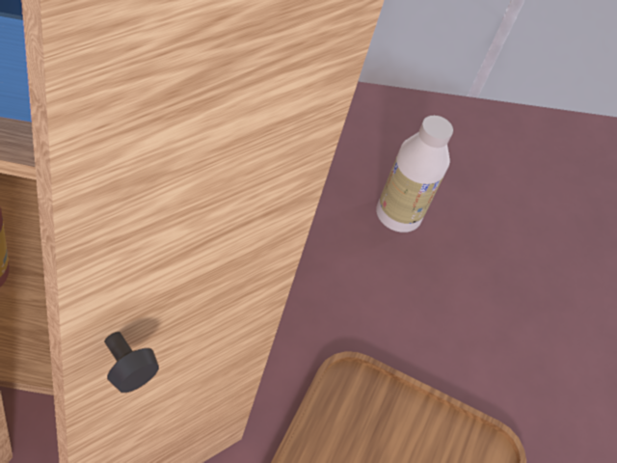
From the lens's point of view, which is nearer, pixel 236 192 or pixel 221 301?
pixel 236 192

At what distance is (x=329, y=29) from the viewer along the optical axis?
38.1 cm

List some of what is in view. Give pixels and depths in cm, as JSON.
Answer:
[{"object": "bottle", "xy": [415, 176], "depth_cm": 87.2}]

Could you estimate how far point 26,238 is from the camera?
2.743 feet

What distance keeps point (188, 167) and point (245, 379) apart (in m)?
0.297

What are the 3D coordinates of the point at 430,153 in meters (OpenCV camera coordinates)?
(0.118, -0.075, 0.857)

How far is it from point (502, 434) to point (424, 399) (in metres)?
0.078

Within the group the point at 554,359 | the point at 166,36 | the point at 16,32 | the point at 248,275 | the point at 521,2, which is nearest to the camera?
the point at 166,36

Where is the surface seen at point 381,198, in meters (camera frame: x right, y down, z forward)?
(0.077, -0.035, 0.938)

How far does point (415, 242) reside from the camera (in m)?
0.938

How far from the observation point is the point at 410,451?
2.599ft

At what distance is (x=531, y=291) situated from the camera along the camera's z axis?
0.929 metres

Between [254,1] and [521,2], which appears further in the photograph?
[521,2]

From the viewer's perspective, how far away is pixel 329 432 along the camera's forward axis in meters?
0.788

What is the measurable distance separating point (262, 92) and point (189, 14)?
72 millimetres

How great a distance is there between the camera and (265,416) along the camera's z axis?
789 millimetres

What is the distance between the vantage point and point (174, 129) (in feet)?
1.203

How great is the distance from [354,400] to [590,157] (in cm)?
46.0
